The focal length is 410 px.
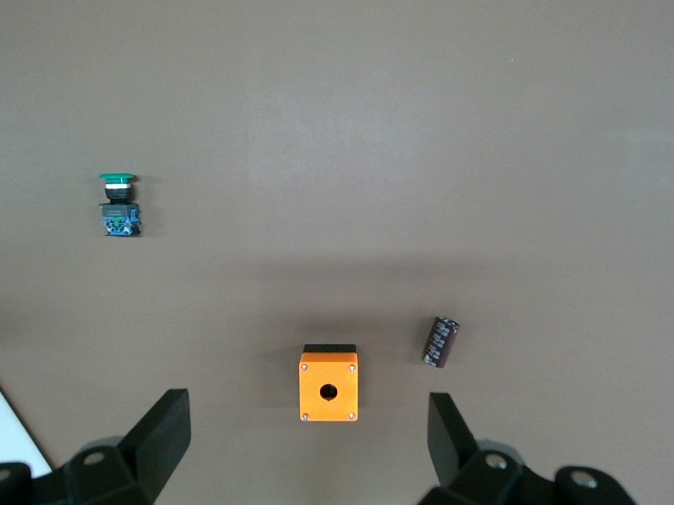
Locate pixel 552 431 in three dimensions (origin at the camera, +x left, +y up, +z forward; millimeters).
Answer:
(-302, -253, 573)

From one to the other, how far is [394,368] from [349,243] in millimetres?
185

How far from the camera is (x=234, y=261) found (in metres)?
0.542

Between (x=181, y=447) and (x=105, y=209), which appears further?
(x=105, y=209)

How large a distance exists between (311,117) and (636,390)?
580 mm

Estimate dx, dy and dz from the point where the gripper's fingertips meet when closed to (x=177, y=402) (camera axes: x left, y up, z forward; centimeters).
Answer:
(4.4, 0.9, -2.6)

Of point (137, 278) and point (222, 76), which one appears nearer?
point (222, 76)

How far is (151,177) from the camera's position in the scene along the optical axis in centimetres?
52.6

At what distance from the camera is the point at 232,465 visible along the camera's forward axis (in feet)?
1.932

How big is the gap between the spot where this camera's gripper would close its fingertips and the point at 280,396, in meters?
0.436

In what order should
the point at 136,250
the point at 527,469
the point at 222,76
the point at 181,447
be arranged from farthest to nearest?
the point at 136,250 → the point at 222,76 → the point at 181,447 → the point at 527,469

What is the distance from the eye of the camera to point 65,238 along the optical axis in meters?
0.541

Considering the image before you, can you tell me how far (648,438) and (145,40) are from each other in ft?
2.823

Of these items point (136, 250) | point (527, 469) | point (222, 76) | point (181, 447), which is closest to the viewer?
point (527, 469)

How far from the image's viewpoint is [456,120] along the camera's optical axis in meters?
0.510

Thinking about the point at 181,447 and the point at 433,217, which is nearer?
the point at 181,447

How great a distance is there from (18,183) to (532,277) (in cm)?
68.9

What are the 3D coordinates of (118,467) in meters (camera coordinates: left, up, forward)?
(0.057, -0.056, 0.105)

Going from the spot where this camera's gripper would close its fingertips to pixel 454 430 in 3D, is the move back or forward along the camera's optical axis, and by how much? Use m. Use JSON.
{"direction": "back", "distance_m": 0.044}

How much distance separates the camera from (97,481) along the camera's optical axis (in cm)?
9.8

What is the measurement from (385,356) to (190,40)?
47.8 centimetres

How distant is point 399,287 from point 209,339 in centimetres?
27.0

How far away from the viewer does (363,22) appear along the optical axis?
1.619 ft

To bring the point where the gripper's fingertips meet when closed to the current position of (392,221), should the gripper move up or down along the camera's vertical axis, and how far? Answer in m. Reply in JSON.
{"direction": "up", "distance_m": 0.102}

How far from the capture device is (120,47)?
1.645ft

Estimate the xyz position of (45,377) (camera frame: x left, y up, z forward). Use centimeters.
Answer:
(41.6, -17.5, 57.2)

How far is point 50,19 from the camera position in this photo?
497 mm
